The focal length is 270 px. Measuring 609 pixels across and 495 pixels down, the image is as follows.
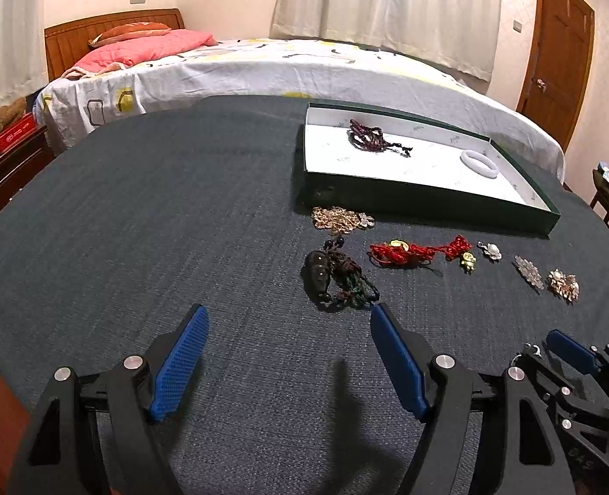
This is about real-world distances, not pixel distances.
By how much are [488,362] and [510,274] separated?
0.101 metres

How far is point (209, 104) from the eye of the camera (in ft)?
1.659

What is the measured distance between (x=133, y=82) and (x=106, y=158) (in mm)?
545

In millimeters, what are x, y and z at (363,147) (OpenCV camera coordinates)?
(78, -128, 326)

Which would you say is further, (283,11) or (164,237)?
(283,11)

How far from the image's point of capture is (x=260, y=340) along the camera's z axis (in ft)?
0.477

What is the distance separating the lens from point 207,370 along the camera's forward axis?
128mm

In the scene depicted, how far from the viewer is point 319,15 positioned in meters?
1.360

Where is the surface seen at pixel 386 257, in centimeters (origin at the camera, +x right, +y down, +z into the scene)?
(6.0, 0.8, 19.0)

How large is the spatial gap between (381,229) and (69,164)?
0.447 metres

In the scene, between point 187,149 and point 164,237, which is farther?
point 187,149

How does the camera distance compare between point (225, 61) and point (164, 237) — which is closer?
point (164, 237)

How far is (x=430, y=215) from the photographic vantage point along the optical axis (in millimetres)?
231

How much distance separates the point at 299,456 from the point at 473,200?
0.797 feet

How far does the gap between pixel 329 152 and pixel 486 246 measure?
0.671ft

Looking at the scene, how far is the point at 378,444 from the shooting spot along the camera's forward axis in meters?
0.106

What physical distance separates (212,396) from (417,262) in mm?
170

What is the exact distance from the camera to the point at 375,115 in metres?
0.357

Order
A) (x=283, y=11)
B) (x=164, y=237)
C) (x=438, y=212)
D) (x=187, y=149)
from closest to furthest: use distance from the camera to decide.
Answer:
(x=164, y=237) → (x=438, y=212) → (x=187, y=149) → (x=283, y=11)

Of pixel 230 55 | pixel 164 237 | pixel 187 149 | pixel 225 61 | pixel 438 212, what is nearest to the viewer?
pixel 164 237

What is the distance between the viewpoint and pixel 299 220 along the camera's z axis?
218 millimetres

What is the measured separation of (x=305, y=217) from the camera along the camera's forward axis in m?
0.221

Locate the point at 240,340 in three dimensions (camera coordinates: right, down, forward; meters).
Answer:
(-0.036, 0.053, 0.144)
